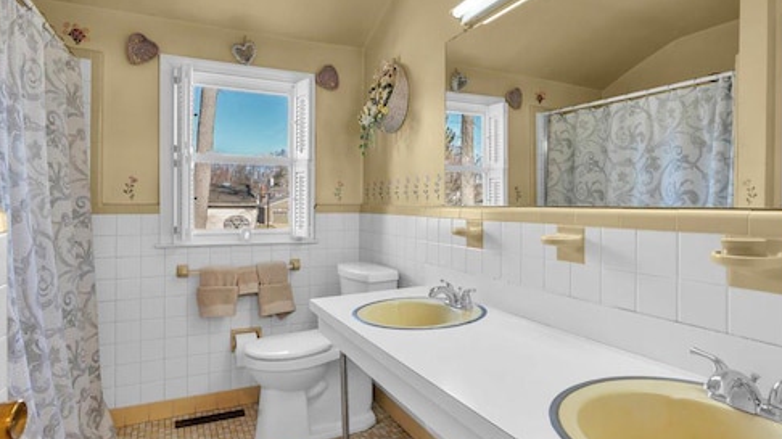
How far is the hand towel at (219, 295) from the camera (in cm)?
252.9
